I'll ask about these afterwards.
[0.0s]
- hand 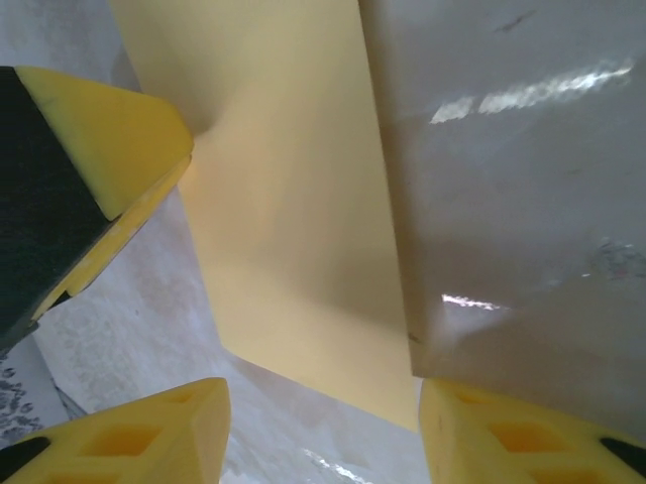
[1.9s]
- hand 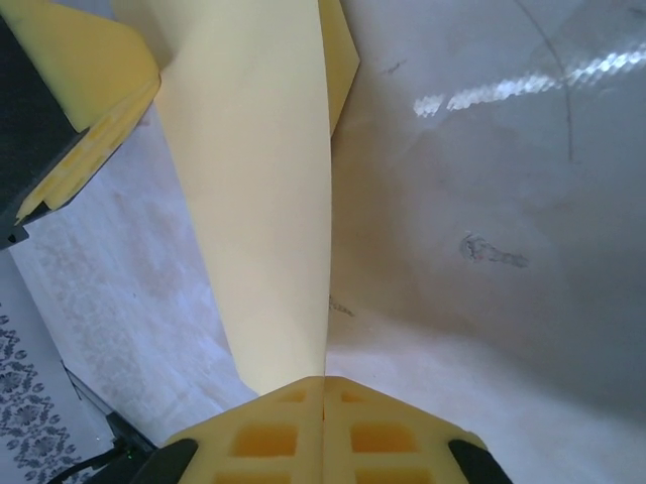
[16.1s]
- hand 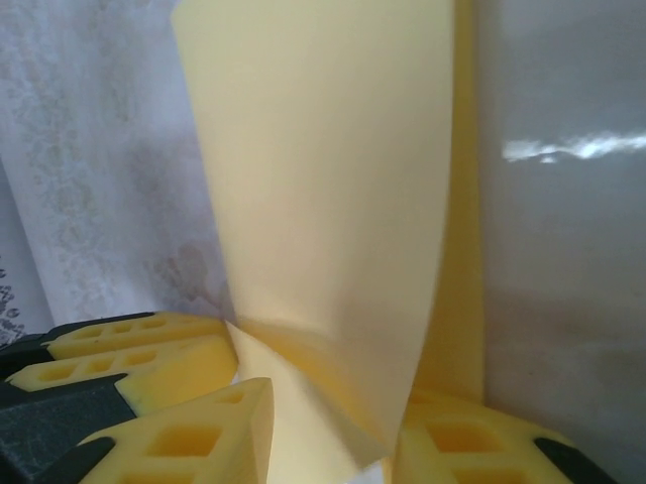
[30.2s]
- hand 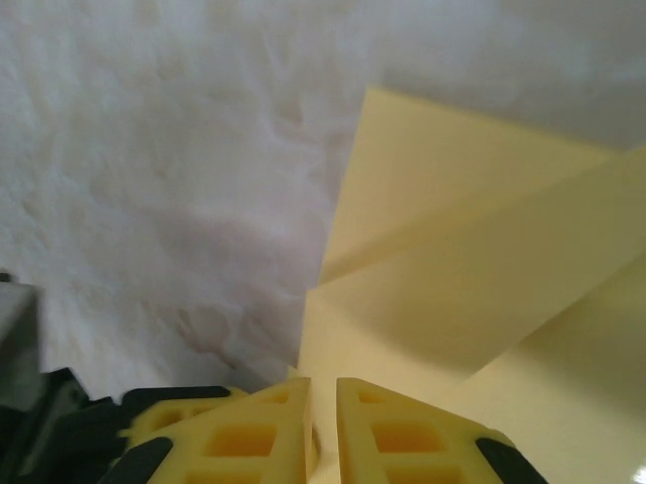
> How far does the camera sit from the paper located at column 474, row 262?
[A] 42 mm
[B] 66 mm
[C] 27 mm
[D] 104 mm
D
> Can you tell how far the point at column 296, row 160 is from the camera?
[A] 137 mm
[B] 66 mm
A
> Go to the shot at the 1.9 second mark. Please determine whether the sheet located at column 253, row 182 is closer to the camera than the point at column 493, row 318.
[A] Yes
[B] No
B
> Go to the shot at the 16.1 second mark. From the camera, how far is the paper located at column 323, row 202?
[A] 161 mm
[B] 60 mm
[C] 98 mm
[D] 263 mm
C
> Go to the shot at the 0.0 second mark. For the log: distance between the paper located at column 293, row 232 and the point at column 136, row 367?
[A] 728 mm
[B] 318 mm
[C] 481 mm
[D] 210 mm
D
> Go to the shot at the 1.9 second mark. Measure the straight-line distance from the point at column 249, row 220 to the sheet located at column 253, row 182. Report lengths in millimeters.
14 mm
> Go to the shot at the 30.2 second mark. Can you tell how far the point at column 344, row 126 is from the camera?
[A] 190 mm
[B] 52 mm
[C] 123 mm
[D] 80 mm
C
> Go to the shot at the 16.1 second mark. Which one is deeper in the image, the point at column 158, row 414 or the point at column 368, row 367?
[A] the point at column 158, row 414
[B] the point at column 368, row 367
B
